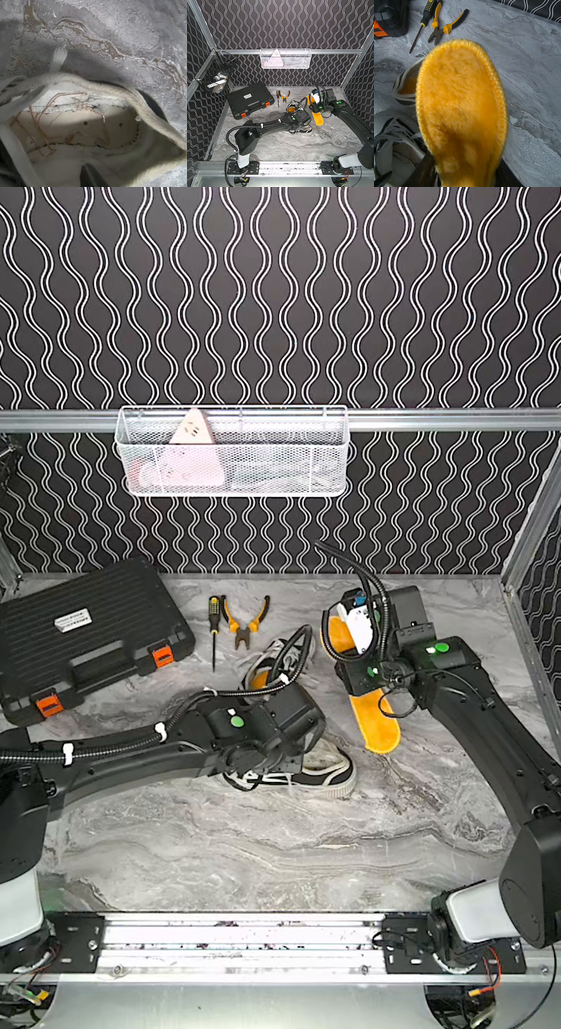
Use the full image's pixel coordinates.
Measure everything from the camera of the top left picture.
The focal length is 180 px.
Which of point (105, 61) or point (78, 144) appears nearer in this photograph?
point (78, 144)

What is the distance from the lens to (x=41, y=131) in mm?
179

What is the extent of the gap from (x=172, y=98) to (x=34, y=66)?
16.8 cm

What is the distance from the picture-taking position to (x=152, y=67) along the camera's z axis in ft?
0.780

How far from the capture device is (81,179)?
4.14 inches

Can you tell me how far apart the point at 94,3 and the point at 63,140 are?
14.6 centimetres

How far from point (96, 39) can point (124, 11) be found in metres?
0.047

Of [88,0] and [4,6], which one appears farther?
[88,0]

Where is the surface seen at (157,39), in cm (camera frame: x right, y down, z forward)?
(7.1, -6.2, 23.9)

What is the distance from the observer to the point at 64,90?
0.566ft

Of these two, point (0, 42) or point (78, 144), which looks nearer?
point (0, 42)

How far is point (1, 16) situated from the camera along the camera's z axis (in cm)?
16.2

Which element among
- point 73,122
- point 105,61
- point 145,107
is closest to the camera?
point 145,107

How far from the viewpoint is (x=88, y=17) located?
20.2cm

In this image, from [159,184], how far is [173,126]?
6.5 cm

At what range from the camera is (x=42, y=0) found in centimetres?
18.0

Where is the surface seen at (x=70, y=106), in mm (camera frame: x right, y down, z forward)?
(-25, 12, 186)

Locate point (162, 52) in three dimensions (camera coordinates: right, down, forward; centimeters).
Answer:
(7.7, -4.7, 24.3)

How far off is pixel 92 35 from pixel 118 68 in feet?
0.154

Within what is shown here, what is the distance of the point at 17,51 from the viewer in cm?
17.1

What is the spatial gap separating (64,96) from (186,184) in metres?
0.182

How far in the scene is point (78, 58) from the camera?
20.0 cm

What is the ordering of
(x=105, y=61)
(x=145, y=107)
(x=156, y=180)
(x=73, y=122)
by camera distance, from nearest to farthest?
1. (x=145, y=107)
2. (x=73, y=122)
3. (x=105, y=61)
4. (x=156, y=180)
